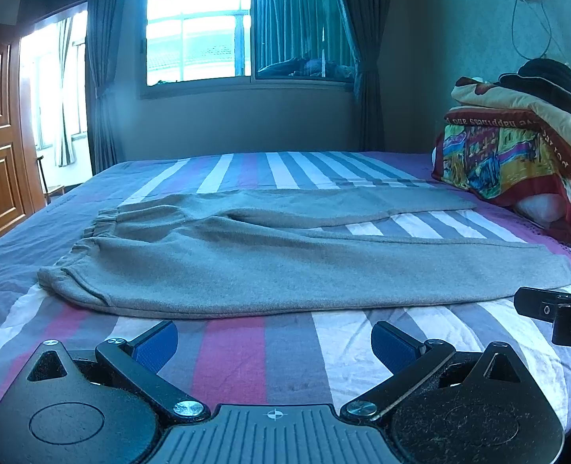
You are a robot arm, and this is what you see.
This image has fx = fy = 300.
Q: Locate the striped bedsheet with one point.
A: <235, 358>
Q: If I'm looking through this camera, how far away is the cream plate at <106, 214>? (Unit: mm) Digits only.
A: Cream plate not found.
